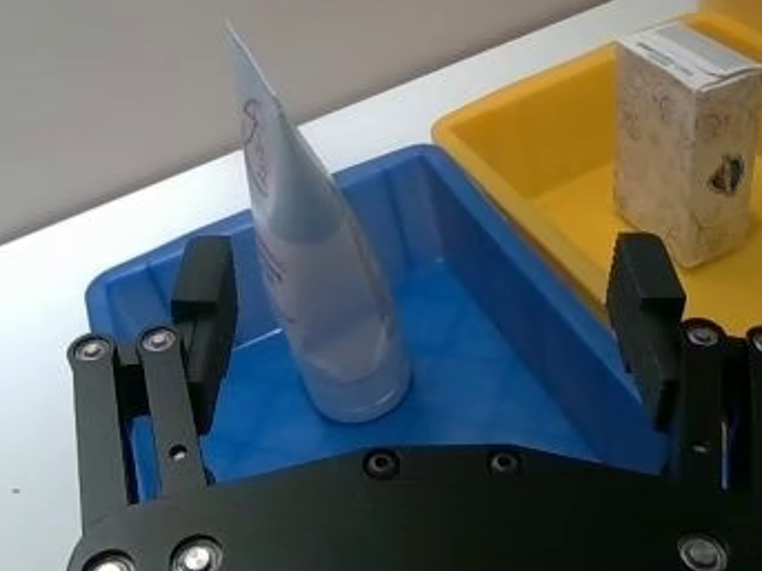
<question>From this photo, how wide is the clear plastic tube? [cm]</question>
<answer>3.8 cm, roughly.</answer>
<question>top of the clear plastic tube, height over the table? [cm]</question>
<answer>Its top is 16.0 cm up.</answer>
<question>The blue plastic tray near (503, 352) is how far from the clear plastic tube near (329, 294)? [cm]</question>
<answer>~10.4 cm</answer>
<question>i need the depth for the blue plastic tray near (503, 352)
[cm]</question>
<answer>39.5 cm from the camera.</answer>
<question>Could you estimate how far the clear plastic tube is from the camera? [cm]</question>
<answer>33.2 cm or so.</answer>
